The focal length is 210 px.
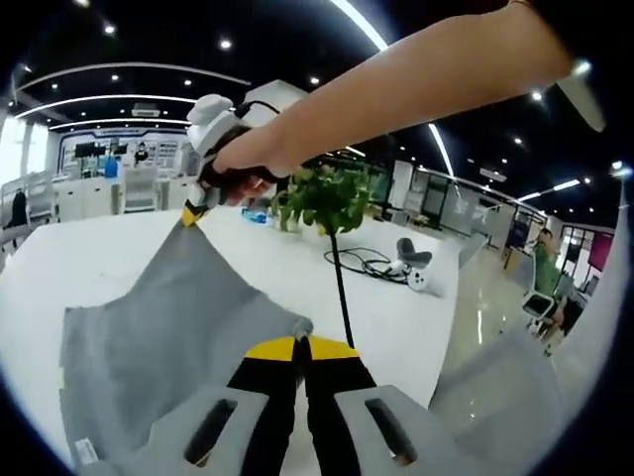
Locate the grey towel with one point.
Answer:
[168,346]

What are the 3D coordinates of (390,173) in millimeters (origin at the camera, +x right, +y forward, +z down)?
(824, 1987, -719)

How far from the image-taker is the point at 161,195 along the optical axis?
2118mm

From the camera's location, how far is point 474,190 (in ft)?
15.746

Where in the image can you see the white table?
[89,258]

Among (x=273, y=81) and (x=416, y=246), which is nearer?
(x=416, y=246)

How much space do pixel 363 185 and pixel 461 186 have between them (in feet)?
20.600

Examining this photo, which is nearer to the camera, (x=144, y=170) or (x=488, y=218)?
(x=144, y=170)

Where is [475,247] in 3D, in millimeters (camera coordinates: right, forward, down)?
(976, 964, 29)

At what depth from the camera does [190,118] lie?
0.224m

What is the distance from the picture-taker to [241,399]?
52 mm

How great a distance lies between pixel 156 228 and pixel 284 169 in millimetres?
698

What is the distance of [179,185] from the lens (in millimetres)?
2278

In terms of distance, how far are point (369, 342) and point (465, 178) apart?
22.319 feet

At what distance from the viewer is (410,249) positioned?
2.709 ft

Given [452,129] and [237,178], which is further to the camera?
[452,129]

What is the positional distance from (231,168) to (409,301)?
51.9 cm

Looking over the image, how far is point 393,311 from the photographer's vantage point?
45.1cm

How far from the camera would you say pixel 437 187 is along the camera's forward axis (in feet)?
18.217
